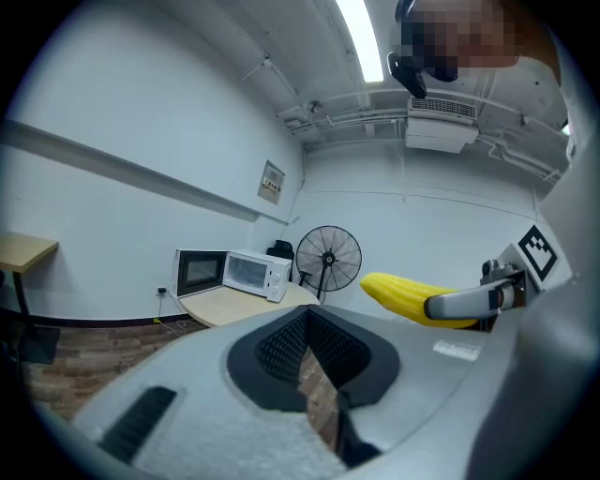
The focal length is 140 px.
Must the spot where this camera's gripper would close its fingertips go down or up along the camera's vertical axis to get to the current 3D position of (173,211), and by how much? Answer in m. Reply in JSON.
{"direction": "up", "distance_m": 0.316}

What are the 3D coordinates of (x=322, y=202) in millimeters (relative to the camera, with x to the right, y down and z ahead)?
(327, -602, 2343)

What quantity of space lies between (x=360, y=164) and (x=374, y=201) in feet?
2.276

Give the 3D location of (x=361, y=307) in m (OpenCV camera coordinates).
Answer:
(0.818, 0.960, 1.780)

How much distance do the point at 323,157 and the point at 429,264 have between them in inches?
96.28

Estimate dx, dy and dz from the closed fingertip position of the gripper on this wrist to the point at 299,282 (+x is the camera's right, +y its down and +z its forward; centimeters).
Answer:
(-6.0, 67.5, 215.1)

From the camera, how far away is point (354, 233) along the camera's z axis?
2.013m

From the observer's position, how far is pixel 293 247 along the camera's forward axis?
245.3cm

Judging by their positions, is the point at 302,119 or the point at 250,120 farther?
the point at 302,119

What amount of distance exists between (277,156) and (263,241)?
4.370ft

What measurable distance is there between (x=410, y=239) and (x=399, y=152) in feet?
4.488

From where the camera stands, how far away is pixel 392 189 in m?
1.826

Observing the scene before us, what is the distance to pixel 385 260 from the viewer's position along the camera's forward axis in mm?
1763

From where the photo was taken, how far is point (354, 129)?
2.117 metres

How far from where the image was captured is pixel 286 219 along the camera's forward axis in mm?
2425

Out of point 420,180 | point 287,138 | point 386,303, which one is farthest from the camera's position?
point 287,138

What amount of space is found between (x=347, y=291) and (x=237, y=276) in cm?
151.0

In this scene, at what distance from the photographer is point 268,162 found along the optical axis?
1.890 metres

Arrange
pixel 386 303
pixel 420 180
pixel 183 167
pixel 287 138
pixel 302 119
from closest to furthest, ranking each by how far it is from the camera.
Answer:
pixel 386 303, pixel 183 167, pixel 420 180, pixel 302 119, pixel 287 138

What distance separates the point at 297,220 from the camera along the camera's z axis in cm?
250.5

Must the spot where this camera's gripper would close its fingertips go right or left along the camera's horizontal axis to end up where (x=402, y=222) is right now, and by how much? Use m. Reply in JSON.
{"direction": "right", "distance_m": 1.372}

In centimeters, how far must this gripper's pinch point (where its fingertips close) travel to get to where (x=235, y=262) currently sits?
109.7

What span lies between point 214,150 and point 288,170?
4.209 feet

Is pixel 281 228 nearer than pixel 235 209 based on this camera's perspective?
No

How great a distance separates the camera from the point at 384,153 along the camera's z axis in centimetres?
190.7

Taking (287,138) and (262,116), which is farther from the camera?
(287,138)

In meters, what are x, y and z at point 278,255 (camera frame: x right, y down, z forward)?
(-0.375, 0.270, 2.201)
